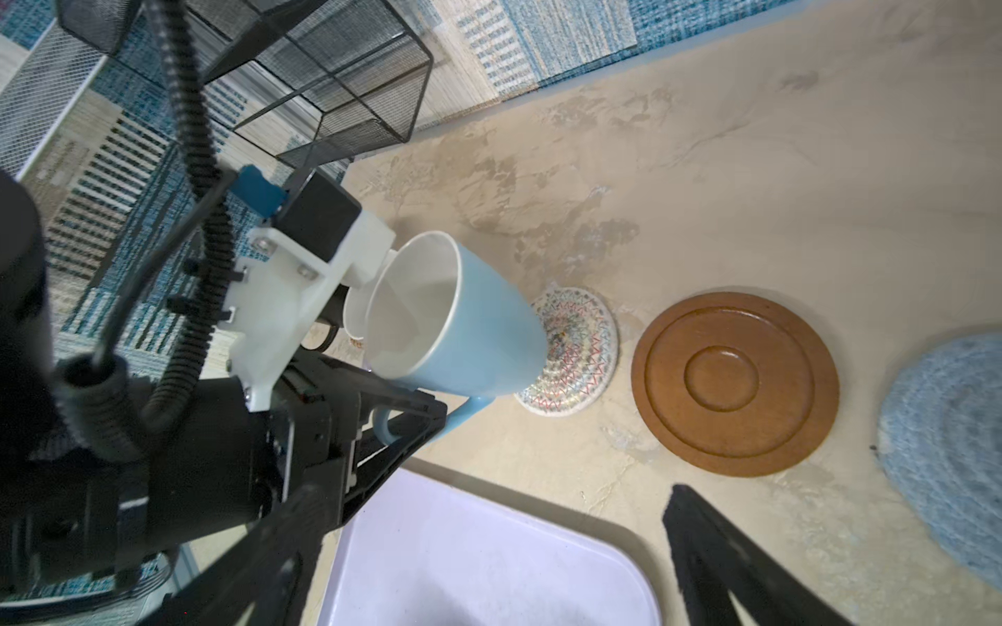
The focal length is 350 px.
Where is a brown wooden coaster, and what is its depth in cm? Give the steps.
Pixel: (735, 382)
Endpoints: (694, 465), (775, 303)
Size in the image = √((775 - 694)² + (465 - 303)²) = 181 px
Real size ≈ 10.7 cm
Depth = focal length · real size / size in the image = 350 · 10.7 / 181 = 20.7 cm
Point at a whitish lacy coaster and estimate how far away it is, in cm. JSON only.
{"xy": [574, 358], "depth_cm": 29.0}
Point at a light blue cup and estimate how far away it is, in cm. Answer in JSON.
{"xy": [450, 320], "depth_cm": 17.4}
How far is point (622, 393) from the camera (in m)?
0.265
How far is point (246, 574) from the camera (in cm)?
6.7
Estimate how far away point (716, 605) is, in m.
0.079
